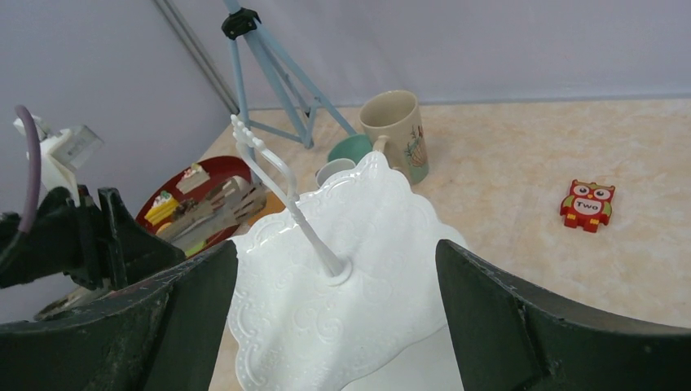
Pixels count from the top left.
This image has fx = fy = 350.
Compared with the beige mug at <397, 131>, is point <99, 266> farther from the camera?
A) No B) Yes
A
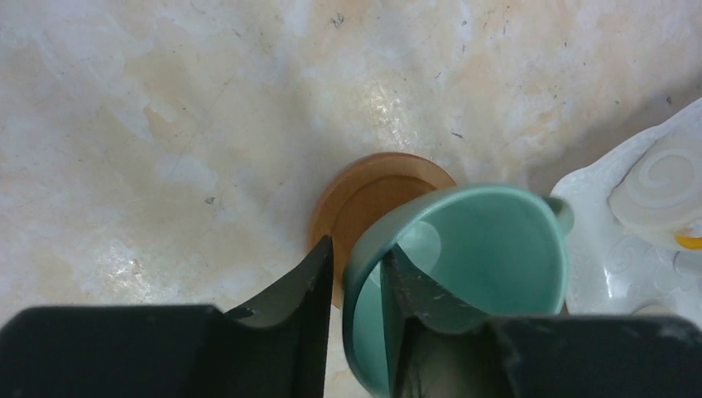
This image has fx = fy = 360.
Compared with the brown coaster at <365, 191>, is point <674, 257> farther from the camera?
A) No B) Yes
B
